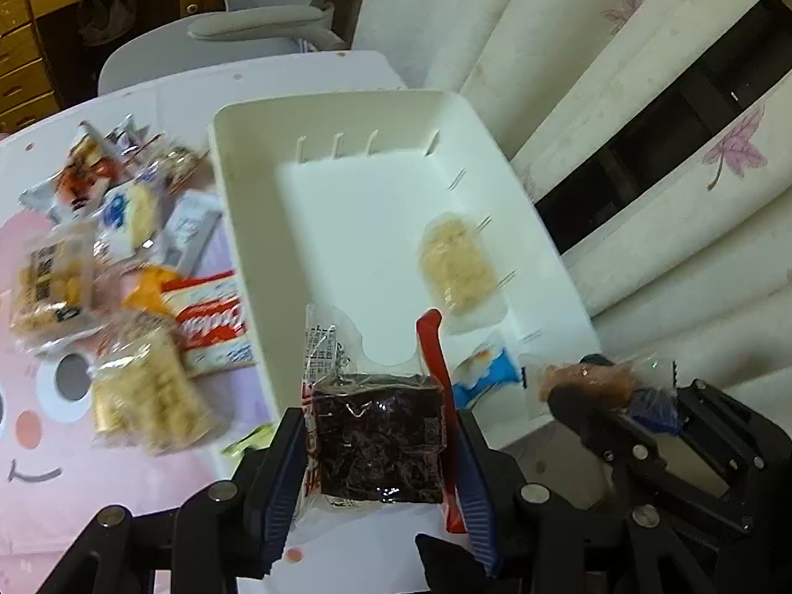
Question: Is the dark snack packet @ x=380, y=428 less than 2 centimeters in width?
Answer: no

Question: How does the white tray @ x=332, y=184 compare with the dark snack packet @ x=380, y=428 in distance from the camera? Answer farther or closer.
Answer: farther

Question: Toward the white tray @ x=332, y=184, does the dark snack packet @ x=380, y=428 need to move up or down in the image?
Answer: up

